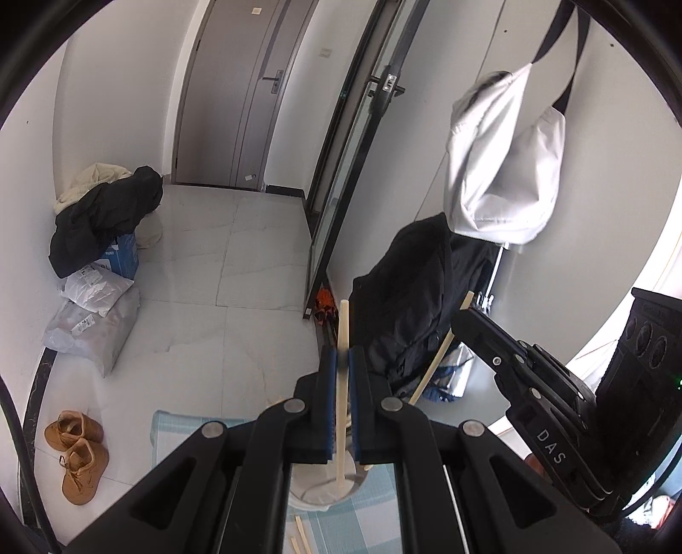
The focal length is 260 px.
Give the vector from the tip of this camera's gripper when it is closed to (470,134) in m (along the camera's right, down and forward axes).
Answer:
(0.174, -0.243, 0.143)

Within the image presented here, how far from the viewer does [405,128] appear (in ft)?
2.40

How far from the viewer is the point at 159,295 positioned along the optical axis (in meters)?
0.98

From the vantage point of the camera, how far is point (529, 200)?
0.28m

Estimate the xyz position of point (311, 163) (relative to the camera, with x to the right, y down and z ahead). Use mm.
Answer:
(-248, -1087, 2053)

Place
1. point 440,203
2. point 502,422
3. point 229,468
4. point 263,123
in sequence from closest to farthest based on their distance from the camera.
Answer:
point 229,468
point 502,422
point 440,203
point 263,123

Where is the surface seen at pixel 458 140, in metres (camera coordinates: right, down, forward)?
(0.153, -0.194, 0.275)

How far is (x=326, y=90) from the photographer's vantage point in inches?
65.62

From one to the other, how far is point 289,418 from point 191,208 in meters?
1.99

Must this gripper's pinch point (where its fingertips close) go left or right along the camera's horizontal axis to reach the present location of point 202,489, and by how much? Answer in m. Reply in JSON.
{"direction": "left", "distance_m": 0.033}

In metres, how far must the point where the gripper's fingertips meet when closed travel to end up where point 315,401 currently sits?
0.05

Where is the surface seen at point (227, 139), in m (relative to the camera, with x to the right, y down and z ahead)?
(-0.949, -1.268, 1.785)

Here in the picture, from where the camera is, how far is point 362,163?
0.74 meters

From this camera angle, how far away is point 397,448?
0.212 ft

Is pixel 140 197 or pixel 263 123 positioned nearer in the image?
pixel 140 197

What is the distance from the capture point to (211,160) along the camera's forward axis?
1868 millimetres

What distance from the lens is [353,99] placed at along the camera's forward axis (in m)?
1.45

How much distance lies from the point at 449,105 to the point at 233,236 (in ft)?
4.54

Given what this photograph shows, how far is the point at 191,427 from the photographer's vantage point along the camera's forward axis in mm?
325

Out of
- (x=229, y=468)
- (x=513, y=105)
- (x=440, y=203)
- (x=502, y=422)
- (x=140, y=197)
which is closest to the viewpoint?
(x=229, y=468)

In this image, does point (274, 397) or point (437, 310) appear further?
point (274, 397)

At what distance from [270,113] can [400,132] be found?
152.8 centimetres

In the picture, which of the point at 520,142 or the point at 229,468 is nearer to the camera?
the point at 229,468

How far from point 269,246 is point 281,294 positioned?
1.440 feet

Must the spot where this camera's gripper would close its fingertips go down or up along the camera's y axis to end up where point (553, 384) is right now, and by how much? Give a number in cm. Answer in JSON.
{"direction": "down", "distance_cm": 2.9}

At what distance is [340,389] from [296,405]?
59 mm

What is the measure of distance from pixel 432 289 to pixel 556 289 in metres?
0.21
